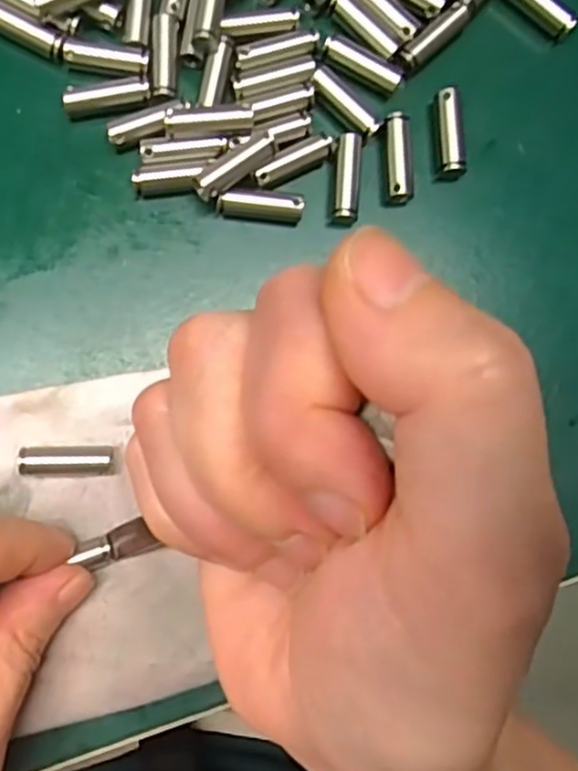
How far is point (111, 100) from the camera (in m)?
0.196
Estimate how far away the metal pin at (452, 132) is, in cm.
20.3
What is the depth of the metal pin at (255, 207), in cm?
19.7
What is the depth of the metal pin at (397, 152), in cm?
20.1
